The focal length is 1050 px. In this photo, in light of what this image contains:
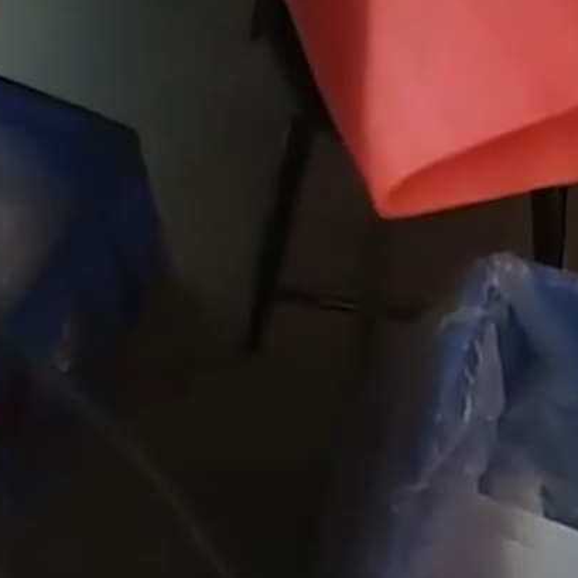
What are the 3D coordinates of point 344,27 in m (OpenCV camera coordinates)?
(0.047, -0.221, 0.875)

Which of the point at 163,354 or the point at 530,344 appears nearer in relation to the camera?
the point at 530,344

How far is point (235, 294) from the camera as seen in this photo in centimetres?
146.5

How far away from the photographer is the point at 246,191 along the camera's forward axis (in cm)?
142.9

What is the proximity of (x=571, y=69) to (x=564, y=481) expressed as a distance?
47.6 cm

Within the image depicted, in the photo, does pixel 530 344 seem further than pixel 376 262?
No

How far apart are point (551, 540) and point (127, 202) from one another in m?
0.591

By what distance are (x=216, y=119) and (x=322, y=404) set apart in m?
0.412

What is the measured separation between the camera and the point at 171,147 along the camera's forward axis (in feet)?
4.653

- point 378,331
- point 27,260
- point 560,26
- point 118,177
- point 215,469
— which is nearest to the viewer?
point 560,26

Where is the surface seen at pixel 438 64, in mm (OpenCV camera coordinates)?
(122, -184, 844)

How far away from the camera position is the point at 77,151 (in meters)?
1.094

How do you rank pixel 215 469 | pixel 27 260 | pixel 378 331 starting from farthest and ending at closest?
pixel 215 469
pixel 378 331
pixel 27 260

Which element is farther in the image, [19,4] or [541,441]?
[19,4]

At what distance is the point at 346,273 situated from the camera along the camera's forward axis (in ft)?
4.184

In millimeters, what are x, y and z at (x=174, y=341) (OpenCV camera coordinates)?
(-163, 74, 1501)

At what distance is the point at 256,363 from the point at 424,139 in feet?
2.358

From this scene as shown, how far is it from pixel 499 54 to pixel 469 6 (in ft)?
0.203

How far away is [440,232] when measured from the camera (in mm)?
1244

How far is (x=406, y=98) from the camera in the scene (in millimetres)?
827

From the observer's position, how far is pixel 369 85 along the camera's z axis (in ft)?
2.743

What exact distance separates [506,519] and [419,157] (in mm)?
432

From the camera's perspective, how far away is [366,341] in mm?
1234
